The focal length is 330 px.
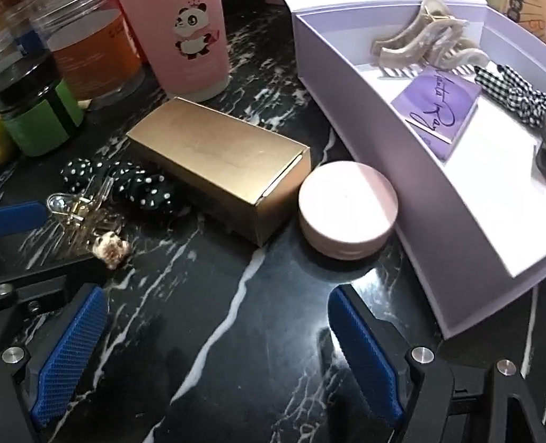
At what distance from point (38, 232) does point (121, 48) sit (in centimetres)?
17.6

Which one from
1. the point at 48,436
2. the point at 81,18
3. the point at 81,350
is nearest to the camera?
the point at 81,350

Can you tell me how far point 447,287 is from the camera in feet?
0.415

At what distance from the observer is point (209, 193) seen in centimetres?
15.5

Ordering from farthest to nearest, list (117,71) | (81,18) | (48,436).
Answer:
(117,71) > (81,18) > (48,436)

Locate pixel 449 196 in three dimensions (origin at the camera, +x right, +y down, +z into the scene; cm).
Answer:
(6.9, -0.8, 11.3)

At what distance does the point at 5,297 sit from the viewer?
0.263 ft

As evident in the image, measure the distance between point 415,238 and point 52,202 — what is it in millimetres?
189

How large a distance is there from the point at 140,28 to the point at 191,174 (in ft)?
0.429

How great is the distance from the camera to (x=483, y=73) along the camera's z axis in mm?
213

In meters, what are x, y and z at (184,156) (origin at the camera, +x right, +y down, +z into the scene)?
(-0.044, -0.032, 0.157)

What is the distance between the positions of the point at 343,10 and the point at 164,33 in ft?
0.453

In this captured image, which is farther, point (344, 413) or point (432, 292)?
point (432, 292)

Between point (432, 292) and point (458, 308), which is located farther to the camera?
point (432, 292)

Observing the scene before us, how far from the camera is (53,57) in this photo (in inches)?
7.86

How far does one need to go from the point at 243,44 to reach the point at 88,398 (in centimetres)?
33.4

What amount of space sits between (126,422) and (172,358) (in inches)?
1.56

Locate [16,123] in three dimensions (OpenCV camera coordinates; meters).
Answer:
(-0.205, -0.078, 0.195)

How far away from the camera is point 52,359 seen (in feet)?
0.214

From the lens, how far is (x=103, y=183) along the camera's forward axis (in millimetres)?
167

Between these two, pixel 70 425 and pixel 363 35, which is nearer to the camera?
pixel 70 425

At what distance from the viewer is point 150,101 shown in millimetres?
260

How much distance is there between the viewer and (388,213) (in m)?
0.148
